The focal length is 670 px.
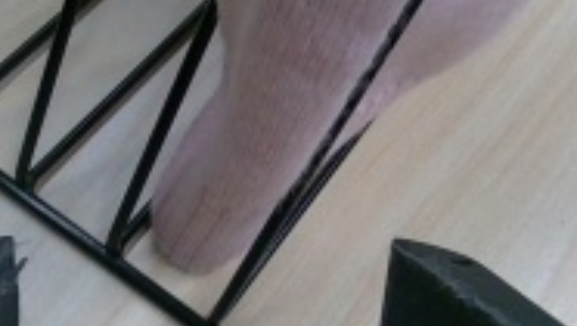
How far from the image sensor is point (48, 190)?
17.8 cm

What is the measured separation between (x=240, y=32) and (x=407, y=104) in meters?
0.123

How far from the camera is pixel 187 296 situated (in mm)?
172

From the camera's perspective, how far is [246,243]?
0.163 meters

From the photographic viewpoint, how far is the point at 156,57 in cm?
20.9

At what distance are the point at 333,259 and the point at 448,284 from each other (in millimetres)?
98

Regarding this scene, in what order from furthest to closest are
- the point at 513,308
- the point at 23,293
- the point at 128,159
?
1. the point at 128,159
2. the point at 23,293
3. the point at 513,308

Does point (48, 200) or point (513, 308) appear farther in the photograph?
point (48, 200)

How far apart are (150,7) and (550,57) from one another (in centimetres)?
13.4

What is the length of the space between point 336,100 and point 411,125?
11.3 cm

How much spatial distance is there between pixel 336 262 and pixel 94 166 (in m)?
0.072

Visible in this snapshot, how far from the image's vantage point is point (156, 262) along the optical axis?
0.175 metres

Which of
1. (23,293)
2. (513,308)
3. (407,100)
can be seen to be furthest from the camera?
(407,100)

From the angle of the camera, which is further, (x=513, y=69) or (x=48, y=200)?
(x=513, y=69)

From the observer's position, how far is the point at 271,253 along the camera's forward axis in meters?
0.181

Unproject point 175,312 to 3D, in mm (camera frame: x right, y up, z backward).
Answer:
(-28, -38, -166)

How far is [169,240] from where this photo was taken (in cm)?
16.9

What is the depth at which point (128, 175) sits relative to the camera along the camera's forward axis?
18.7 cm

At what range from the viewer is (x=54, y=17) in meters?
0.205

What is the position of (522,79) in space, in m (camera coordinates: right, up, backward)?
(0.073, 0.026, -0.243)

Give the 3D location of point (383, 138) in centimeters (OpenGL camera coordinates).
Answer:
(2.7, 0.7, -21.6)

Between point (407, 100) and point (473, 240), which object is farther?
point (407, 100)
